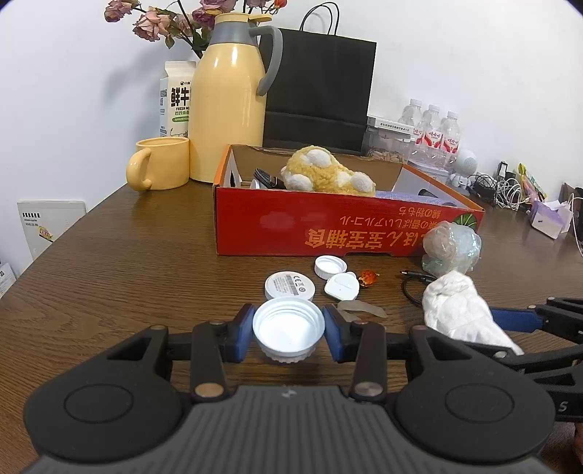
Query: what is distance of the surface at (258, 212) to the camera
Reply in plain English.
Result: The distance from the camera to the surface at (258, 212) is 0.241 meters.
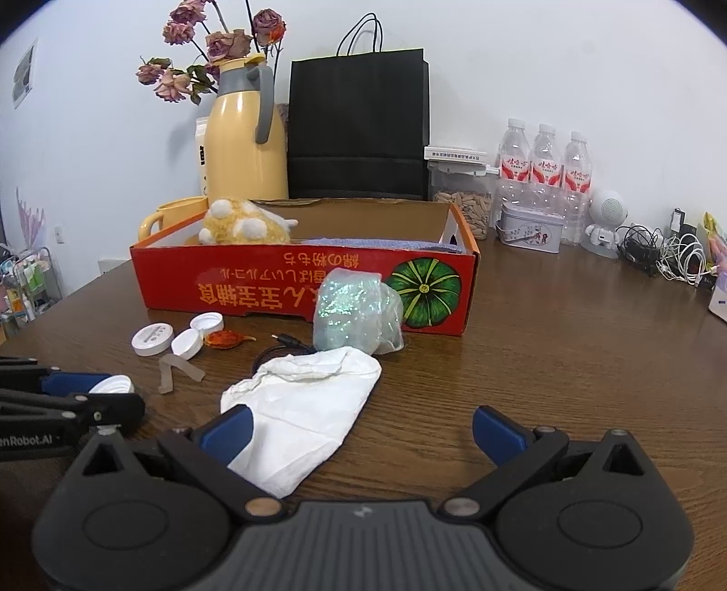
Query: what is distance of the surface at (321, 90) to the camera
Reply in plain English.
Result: The distance from the camera to the surface at (321, 90) is 0.494 meters.
